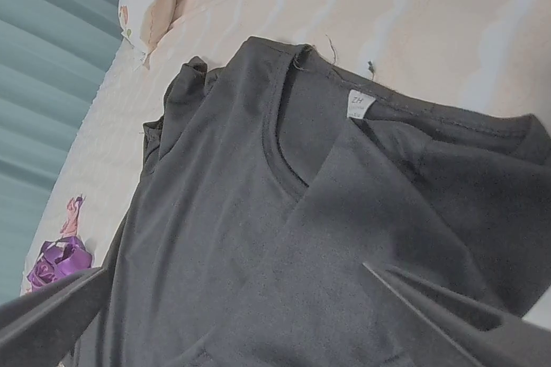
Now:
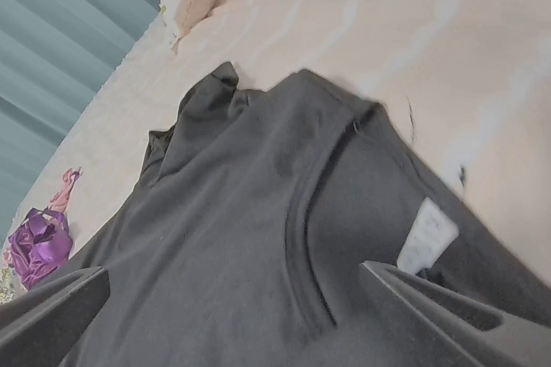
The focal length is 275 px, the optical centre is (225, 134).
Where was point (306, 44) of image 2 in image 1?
[253, 26]
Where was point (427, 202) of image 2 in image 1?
[352, 91]
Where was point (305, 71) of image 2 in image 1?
[252, 38]
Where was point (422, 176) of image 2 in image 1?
[346, 78]
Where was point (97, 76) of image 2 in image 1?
[76, 113]
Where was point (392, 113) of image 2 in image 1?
[319, 49]
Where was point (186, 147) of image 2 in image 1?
[176, 126]
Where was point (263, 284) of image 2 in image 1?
[257, 191]
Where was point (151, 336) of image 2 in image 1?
[182, 282]
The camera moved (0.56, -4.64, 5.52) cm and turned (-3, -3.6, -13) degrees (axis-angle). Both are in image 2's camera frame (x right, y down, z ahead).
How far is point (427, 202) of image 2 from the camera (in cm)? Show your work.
Same point in image 1: (352, 91)
Lens distortion: too large to triangulate
Estimated depth ≈ 10.5 cm
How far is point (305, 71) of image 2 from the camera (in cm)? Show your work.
Same point in image 1: (252, 38)
Lens distortion: small
Corrected for the turn = (252, 38) rotated by (3, 3.6, 13) degrees = (293, 31)
Parallax in y = 31 − 71 = -40 px
Pixels from centre = 31 − 134 = -103 px
Depth = (focal length × move down − pixels from centre × move ahead) ÷ parallax = (275 × (-4.64) − (-103) × 5.52) ÷ (-40) = (-1276 − (-568.56)) ÷ (-40) = -707.44 ÷ (-40) = 17.7 cm
